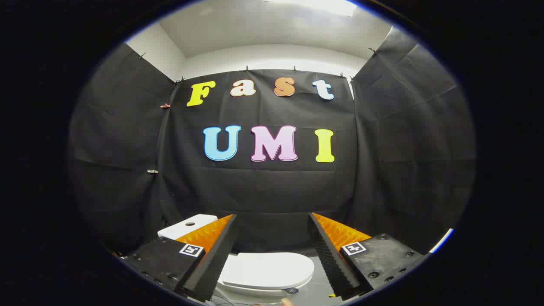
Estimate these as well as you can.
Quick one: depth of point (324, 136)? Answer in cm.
That's 106.8 centimetres.
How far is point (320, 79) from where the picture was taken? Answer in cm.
It's 125.3 centimetres away.
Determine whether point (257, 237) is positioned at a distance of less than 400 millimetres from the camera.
No.
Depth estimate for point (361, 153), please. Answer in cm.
It's roughly 96.8 centimetres from the lens.
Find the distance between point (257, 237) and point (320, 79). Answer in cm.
Looks like 179.2 centimetres.
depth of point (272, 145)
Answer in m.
It's 1.052 metres away.
